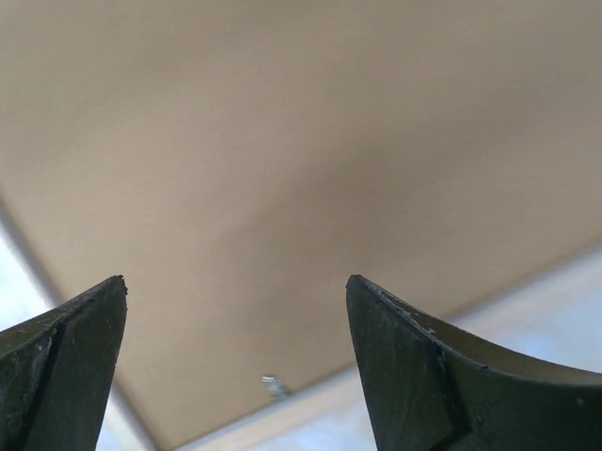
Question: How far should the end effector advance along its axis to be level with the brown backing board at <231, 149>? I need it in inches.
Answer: 3.7

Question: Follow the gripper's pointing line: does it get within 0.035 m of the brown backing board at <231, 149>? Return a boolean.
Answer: true

